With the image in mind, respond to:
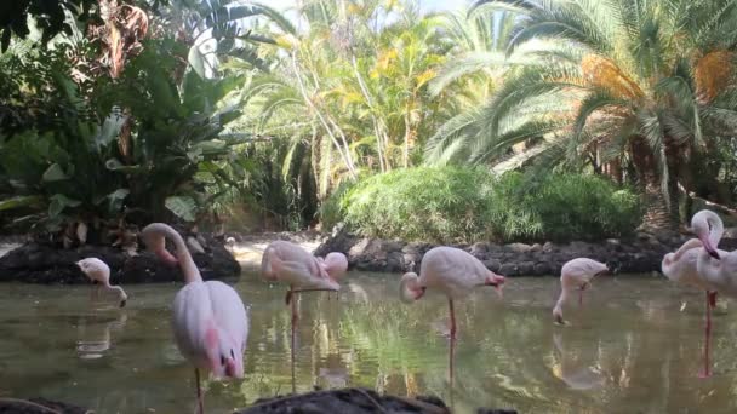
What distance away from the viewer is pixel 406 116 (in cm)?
1844

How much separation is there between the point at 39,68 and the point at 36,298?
18.4 ft

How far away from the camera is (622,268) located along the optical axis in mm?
12430

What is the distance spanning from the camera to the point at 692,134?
41.2 feet

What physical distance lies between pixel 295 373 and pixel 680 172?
453 inches

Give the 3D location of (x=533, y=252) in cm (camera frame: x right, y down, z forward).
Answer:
(279, 77, 1238)

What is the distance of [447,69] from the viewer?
1596 cm

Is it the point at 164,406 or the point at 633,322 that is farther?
the point at 633,322

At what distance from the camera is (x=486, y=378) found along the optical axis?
16.0 feet

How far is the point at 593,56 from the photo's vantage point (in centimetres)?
1385

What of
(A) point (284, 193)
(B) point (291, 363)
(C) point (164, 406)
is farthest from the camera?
(A) point (284, 193)

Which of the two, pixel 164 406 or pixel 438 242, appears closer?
pixel 164 406

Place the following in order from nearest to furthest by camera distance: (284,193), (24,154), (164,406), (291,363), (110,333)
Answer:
(164,406) < (291,363) < (110,333) < (24,154) < (284,193)

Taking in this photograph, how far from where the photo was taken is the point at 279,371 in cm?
499

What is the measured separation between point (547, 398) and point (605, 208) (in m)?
9.35

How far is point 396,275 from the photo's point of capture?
1243 centimetres

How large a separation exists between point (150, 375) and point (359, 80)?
46.8 ft

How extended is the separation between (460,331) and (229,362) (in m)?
3.86

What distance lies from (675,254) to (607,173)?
1089cm

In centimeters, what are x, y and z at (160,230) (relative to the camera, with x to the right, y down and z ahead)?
(-122, 14, 431)

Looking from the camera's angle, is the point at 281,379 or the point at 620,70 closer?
the point at 281,379

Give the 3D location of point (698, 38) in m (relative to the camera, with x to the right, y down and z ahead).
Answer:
(5.87, -3.01, 13.05)

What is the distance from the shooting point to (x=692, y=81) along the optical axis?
12430 mm
